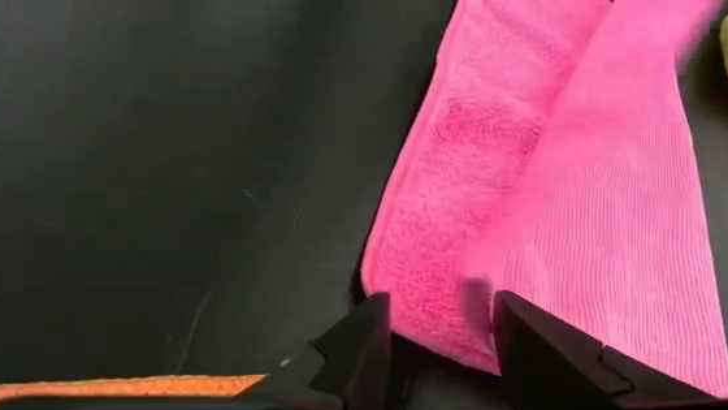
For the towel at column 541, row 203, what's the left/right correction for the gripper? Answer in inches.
Roughly 1.8 inches to the right.
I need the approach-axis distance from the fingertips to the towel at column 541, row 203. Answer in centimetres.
Estimated 6.5 centimetres.
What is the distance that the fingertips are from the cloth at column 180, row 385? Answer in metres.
The fingertips are 0.066 metres from the cloth at column 180, row 385.
